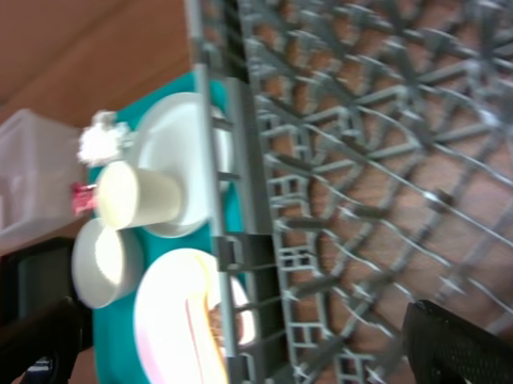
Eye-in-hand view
compared to the dishwasher rack at pixel 407,101, the white cup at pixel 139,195 is more to the left in this shot.
Looking at the image, the white cup is positioned relative to the dishwasher rack at pixel 407,101 in this vertical direction: down.
